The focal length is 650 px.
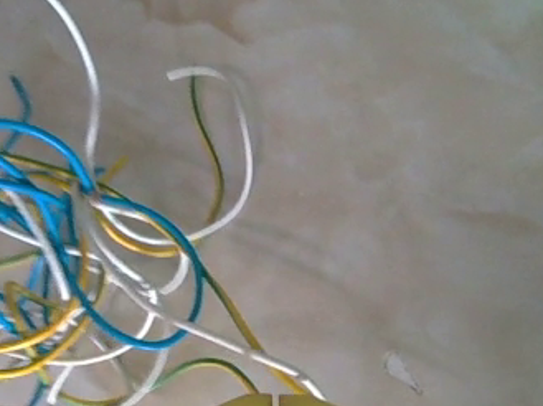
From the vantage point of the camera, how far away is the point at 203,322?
0.184 metres

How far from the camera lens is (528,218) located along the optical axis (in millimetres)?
171

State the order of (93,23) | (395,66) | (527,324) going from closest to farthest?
(527,324) → (395,66) → (93,23)

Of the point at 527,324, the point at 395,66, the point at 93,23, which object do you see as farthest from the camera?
the point at 93,23

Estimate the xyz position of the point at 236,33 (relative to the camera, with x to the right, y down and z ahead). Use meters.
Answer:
(-0.011, -0.052, 0.200)

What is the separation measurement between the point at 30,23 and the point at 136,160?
0.214 ft

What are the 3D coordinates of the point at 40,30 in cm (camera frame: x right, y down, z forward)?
(-7.8, -5.8, 21.6)

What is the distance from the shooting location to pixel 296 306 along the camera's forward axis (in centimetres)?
17.9

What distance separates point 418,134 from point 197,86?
0.068 meters

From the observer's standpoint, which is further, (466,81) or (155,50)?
(155,50)

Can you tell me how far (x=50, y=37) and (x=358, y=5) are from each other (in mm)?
102

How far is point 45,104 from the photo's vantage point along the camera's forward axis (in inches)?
8.24

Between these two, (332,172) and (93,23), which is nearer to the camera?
(332,172)

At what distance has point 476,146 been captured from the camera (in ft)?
0.583

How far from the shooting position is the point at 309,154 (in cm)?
18.7

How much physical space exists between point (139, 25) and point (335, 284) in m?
0.104

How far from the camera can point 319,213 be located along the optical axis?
183 millimetres

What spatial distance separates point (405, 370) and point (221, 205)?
6.8 cm

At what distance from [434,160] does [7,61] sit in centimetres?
14.3

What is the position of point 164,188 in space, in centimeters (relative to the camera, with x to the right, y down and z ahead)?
(-3.2, -0.4, 19.5)

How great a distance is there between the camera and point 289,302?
0.180 meters

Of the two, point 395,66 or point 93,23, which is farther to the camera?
point 93,23

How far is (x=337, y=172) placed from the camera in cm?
18.4
